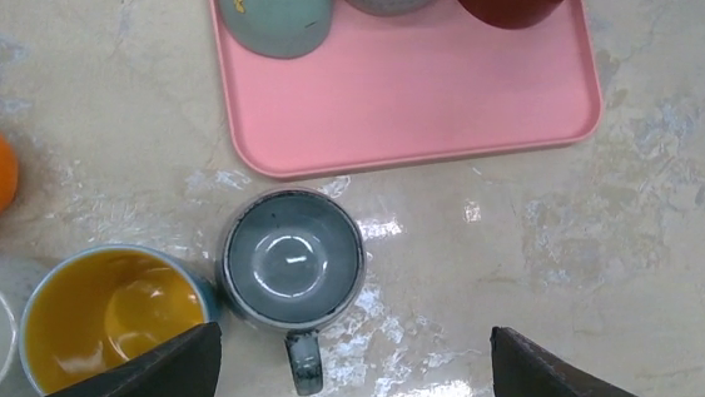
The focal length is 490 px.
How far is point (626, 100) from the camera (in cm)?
43.5
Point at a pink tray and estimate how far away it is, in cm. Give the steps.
Pixel: (432, 84)
Endpoints: (225, 87), (597, 79)
Size in pixels = √((597 - 225)² + (87 - 79)²) = 372 px
True size ≈ 30.8 cm
Depth = focal length × true size / size in pixels = 490 × 30.8 / 372 = 40.6 cm
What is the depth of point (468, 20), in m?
0.403
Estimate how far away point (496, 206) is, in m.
0.401
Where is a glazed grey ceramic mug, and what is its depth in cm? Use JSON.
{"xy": [291, 259], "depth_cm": 35.7}
